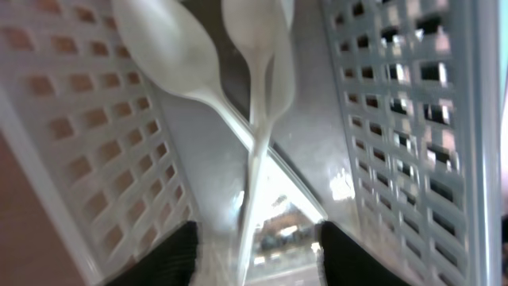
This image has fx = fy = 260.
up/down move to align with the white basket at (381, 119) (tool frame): Up 0.030 m
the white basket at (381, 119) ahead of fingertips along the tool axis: 0.039 m
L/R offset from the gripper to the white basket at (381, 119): Right 0.058 m
